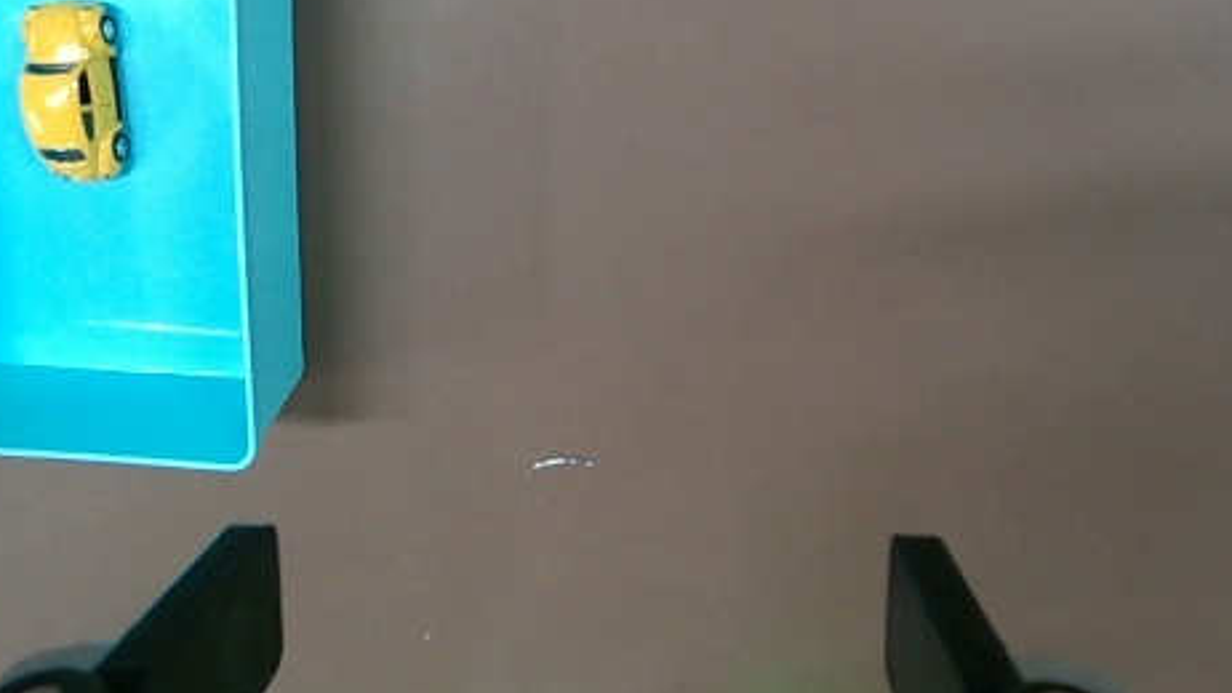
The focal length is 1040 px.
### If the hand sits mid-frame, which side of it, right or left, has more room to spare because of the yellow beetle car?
right

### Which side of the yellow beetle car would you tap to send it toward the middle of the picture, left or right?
left

